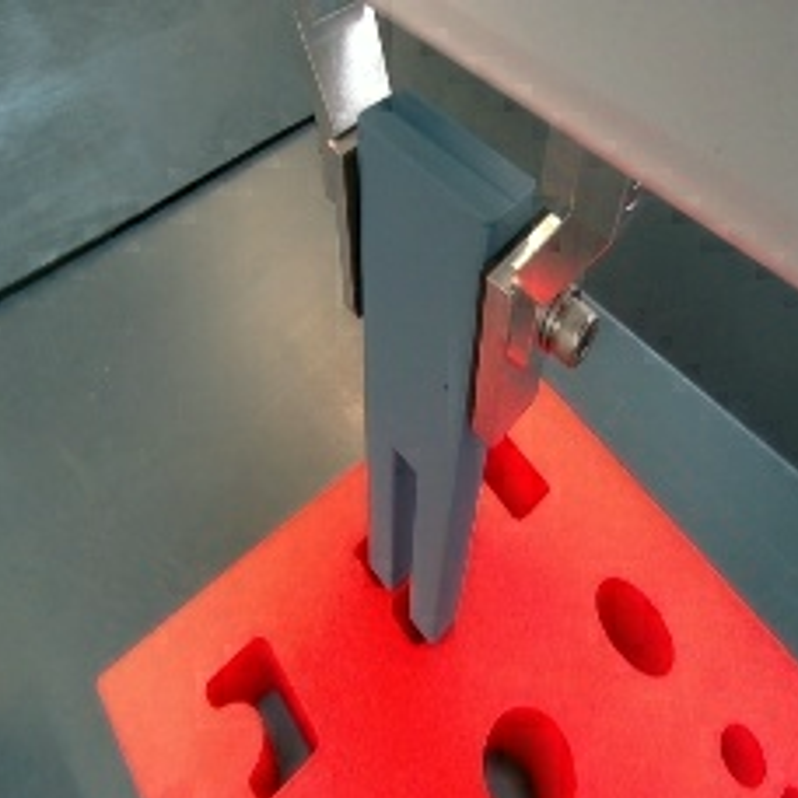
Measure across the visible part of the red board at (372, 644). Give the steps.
True span ≈ 26.9 cm
Edge pixels: (138, 644), (778, 644)
Span in the image = 778 − 138 = 640 px
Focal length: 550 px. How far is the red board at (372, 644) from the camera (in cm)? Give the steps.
Distance = focal length × true span / span in the image = 550 × 26.9 / 640 = 23.1 cm
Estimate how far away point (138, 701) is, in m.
0.203
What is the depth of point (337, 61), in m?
0.120
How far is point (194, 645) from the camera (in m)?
0.214
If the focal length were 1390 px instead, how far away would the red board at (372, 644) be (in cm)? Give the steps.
Distance = focal length × true span / span in the image = 1390 × 26.9 / 640 = 58.4 cm
